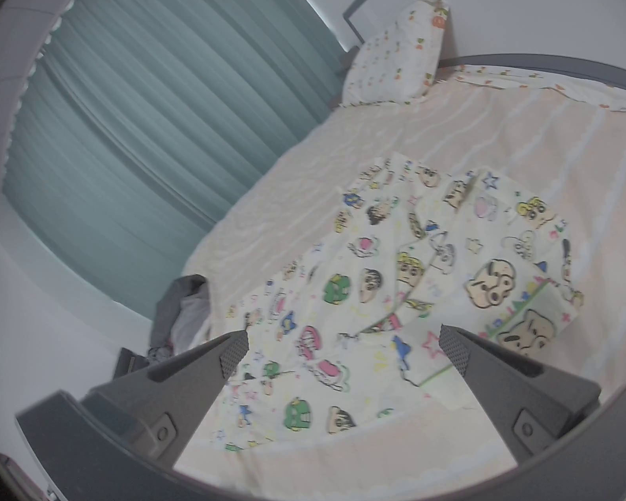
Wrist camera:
The distance from the camera to pixel (282, 410) comes out to 0.26 metres.
A string stretched from pixel (282, 410) to pixel (502, 119) would measure 0.62 metres.
As the crow flies, pixel (508, 251) to pixel (384, 270) is 0.16 metres.
From where the picture was taken, pixel (167, 226) is about 1.55 metres away.
Pixel (409, 293) is at a depth of 0.23 metres.
The distance from the camera to pixel (384, 270) comes out to 0.27 metres.
Pixel (373, 373) has a depth from the camera of 0.21 metres.
Measured point to point, pixel (409, 293) and pixel (167, 226) are 1.90 metres apart.
